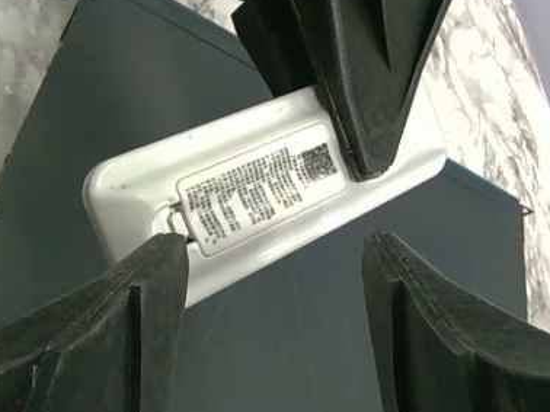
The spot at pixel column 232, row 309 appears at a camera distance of thirty-five centimetres.
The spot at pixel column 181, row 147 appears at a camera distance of seventeen centimetres.
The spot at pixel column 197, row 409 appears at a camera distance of thirty-two centimetres.
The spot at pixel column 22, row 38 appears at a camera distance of thirty-eight centimetres.
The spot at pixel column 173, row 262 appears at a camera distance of thirteen centimetres.
